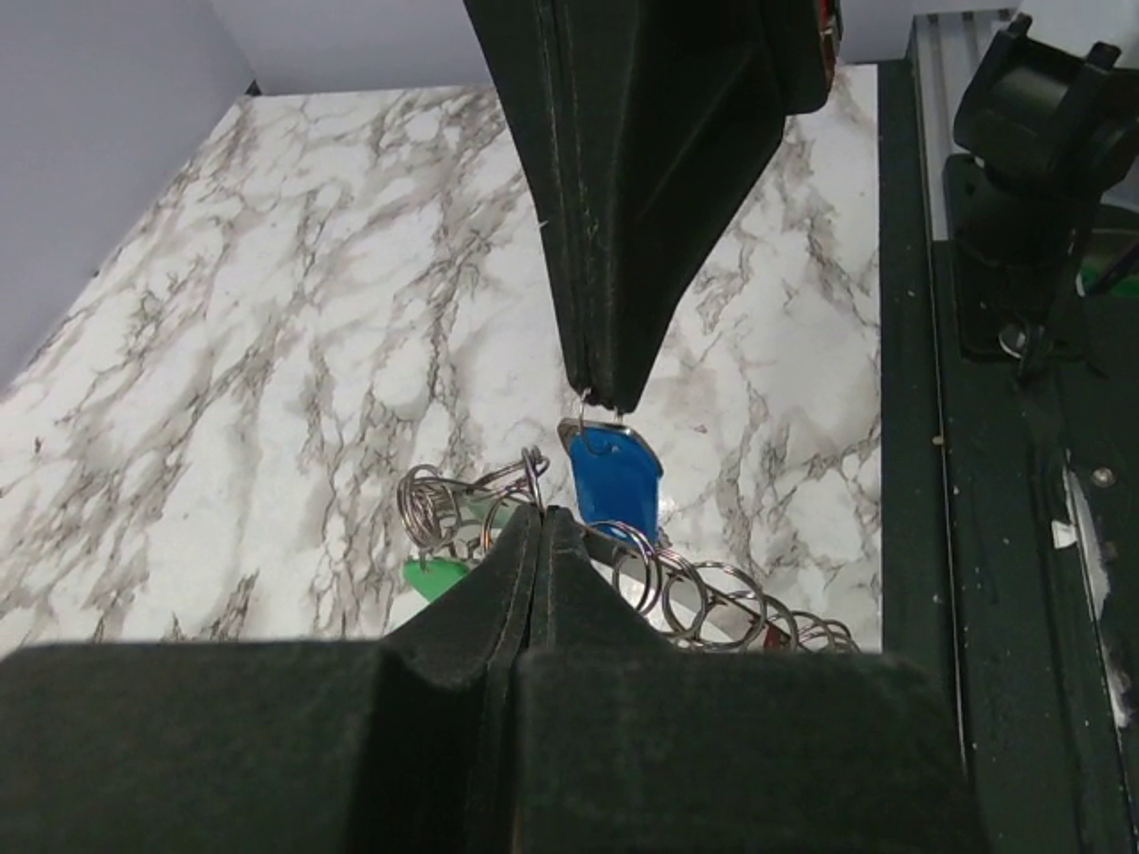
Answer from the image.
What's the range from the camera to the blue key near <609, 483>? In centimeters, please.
15.6 cm
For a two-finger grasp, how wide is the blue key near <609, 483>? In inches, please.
0.8 in
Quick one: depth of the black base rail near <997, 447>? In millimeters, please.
406 mm
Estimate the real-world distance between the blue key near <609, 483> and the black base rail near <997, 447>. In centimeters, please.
34.7 cm
